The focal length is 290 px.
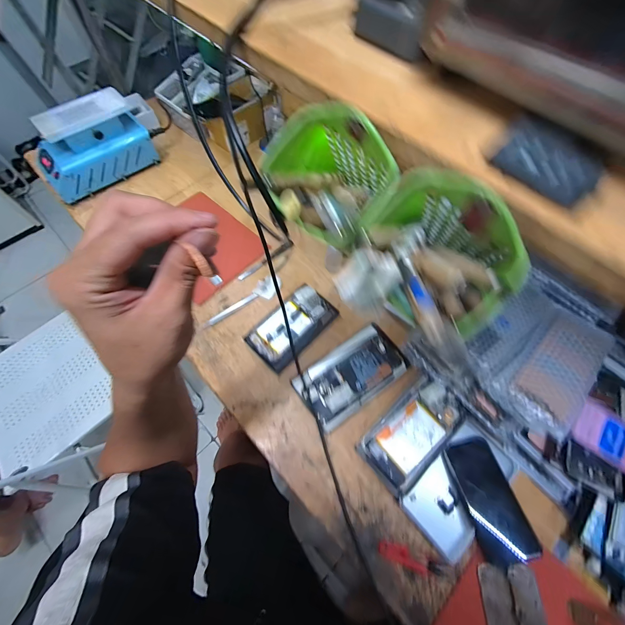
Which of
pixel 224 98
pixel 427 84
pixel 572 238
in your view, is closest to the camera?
pixel 572 238

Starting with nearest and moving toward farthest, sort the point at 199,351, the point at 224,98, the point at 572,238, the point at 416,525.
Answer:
1. the point at 572,238
2. the point at 416,525
3. the point at 199,351
4. the point at 224,98

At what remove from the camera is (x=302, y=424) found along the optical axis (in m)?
0.49

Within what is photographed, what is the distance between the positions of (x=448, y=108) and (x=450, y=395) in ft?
1.31

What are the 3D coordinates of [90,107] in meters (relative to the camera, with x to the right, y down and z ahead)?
(-0.491, -0.452, 0.633)

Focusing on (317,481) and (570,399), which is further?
(317,481)

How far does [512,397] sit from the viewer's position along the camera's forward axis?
0.38 meters

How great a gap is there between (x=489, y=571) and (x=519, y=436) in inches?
7.30

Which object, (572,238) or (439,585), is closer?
(572,238)

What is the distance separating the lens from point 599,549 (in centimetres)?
38.2

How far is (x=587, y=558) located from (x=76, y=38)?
1948 mm

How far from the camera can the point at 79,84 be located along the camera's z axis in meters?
1.14

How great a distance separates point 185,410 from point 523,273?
0.32 meters

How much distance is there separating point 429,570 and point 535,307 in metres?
0.40

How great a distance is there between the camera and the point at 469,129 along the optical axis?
0.20 m

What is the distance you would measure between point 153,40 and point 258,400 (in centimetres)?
153.3

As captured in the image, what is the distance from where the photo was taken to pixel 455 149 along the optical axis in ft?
0.63

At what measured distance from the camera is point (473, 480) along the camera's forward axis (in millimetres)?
434

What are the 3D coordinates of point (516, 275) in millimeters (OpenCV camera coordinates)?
(135, -24, 189)

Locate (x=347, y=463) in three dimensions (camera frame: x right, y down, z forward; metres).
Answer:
(0.056, 0.243, 0.459)

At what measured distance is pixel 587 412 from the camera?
406 mm

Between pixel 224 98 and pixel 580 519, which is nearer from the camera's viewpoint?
pixel 580 519

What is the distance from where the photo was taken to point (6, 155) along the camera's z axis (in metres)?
1.56
